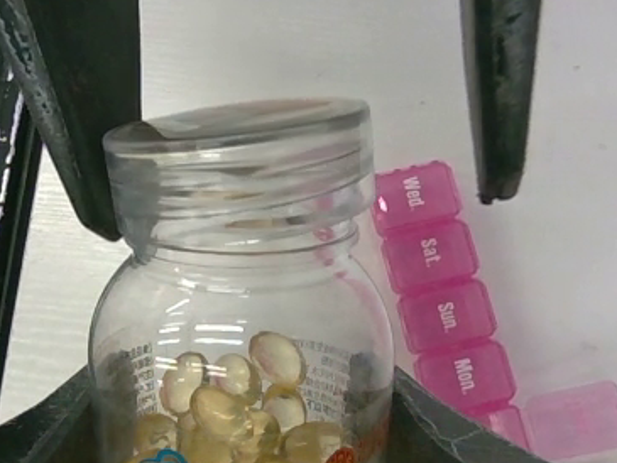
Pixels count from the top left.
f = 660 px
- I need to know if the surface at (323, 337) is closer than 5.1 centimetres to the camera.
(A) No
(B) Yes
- (A)
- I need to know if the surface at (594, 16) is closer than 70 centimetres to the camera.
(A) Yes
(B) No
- (A)
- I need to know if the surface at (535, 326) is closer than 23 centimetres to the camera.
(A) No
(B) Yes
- (A)
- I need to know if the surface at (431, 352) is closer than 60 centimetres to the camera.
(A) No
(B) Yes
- (B)
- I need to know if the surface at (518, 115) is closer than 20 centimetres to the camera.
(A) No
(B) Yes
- (B)
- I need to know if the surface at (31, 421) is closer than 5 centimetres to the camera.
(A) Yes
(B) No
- (B)
